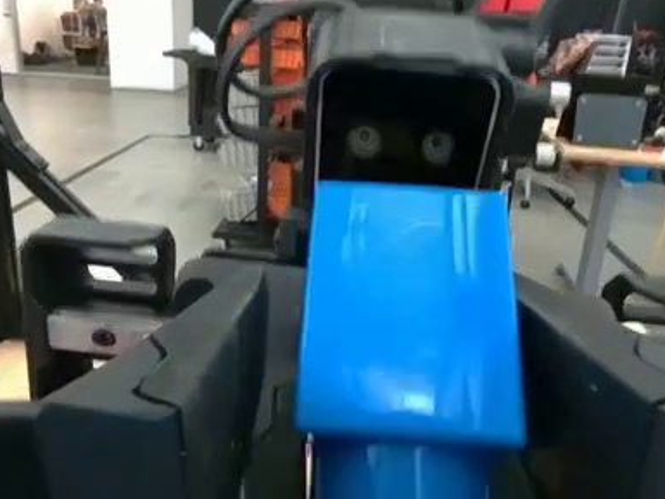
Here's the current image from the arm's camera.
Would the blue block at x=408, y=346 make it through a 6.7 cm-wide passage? Yes
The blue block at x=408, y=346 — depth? 8.2 cm
